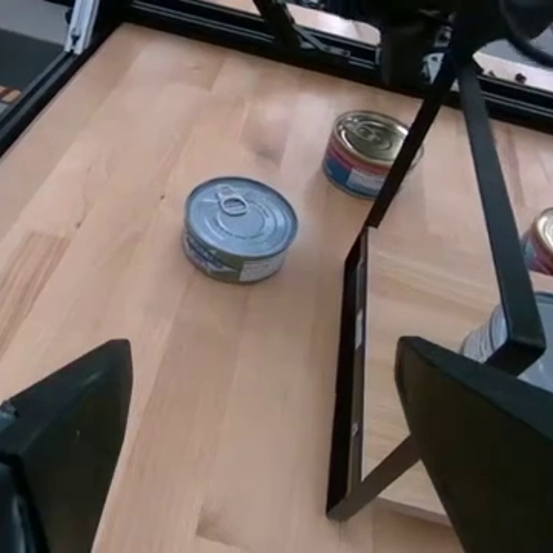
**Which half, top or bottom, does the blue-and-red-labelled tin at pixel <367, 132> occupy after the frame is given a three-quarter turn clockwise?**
top

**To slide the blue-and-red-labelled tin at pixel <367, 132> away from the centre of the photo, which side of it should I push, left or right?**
left

